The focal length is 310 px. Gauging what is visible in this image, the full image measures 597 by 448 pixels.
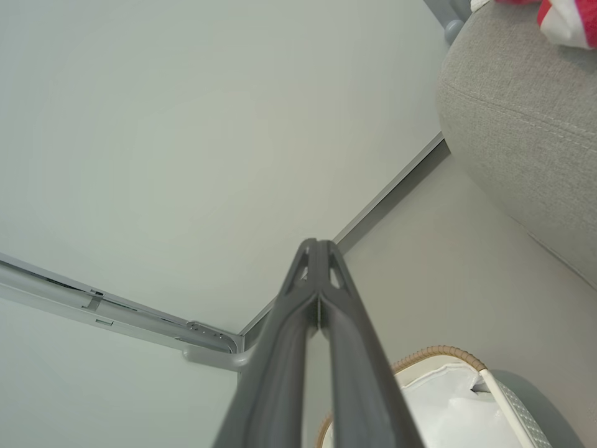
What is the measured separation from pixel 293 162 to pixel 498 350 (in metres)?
0.51

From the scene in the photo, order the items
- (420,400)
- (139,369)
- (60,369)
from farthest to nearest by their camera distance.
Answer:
(139,369)
(60,369)
(420,400)

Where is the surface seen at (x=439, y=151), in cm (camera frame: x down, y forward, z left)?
(-18.4, 76.0, -35.8)

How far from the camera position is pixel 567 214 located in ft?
0.71

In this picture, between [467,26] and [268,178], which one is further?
[268,178]

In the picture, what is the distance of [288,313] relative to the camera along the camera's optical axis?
0.245 feet

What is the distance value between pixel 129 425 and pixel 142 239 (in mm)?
392

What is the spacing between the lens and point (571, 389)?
359mm

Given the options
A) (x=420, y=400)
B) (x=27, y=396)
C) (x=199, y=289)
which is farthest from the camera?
(x=199, y=289)

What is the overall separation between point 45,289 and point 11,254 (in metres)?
0.12

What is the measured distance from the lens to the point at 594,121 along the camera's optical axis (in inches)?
6.91

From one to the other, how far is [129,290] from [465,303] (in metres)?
0.81

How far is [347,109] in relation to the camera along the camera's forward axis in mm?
621

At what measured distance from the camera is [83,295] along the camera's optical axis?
2.528ft

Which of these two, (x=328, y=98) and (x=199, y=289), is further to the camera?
(x=199, y=289)

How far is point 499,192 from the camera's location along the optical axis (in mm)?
324

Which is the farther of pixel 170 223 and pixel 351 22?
pixel 170 223

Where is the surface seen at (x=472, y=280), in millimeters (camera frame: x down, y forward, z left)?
(102, 535, -313)

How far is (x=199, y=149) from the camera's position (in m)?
0.63

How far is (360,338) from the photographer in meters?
0.07

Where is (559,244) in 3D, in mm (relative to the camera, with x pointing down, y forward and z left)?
(19, 272, -245)

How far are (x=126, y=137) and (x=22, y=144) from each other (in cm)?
19.5

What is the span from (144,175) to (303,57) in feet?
1.33
